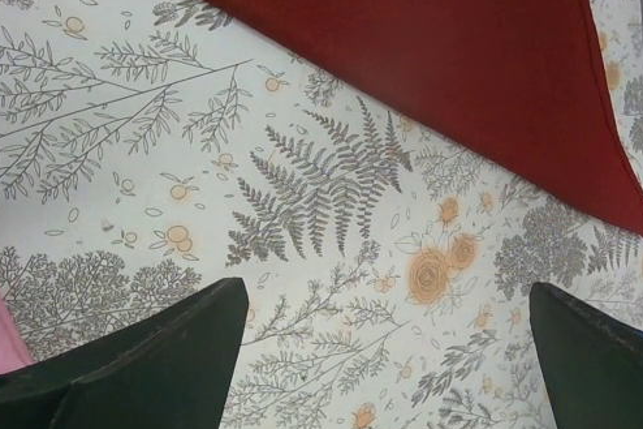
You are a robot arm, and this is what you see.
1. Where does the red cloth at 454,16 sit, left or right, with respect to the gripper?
For the red cloth at 454,16, it's right.
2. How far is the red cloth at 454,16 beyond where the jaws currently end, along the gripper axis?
Roughly 30.5 centimetres ahead of the tips.
